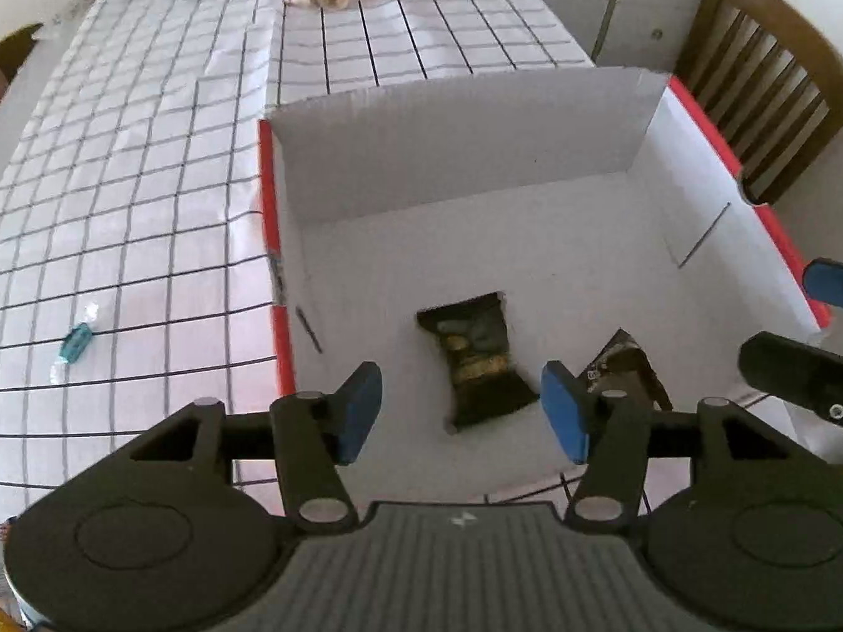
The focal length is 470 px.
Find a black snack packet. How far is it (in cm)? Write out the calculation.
Pixel: (472, 330)
Opposite edges: (455, 304), (494, 417)
Apparent size = sqrt((494 - 455)^2 + (417 - 304)^2) = 120 px
Actual size: about 7.1 cm
Distance from the camera = focal length * actual size / apparent size = 470 * 7.1 / 120 = 27.8 cm
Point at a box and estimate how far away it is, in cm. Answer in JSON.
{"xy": [583, 194], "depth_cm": 36.3}
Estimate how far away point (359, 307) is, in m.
0.298
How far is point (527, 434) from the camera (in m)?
0.265
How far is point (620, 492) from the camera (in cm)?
6.3
